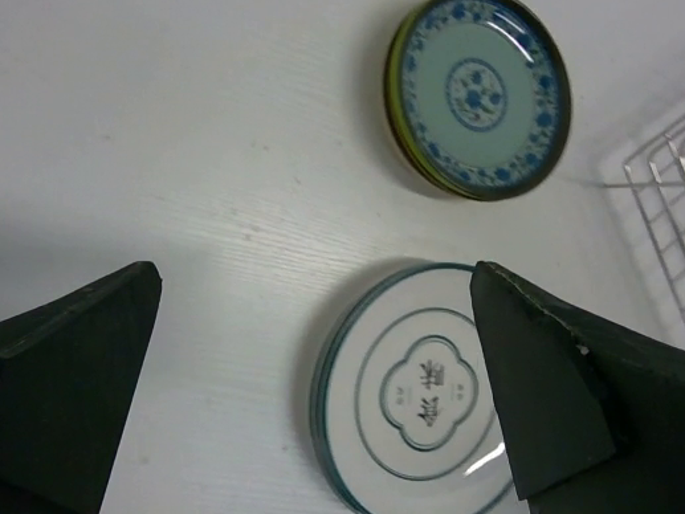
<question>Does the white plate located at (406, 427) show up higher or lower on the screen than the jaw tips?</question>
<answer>Lower</answer>
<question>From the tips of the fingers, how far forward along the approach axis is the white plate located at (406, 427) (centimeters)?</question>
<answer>3.0 cm</answer>
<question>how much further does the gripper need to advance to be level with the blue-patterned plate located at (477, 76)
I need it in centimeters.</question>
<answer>22.6 cm</answer>
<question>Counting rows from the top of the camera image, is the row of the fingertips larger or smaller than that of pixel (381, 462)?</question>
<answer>Smaller</answer>
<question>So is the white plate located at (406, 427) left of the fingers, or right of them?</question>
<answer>Right</answer>
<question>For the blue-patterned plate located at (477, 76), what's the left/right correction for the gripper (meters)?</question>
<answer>Right 0.109 m</answer>
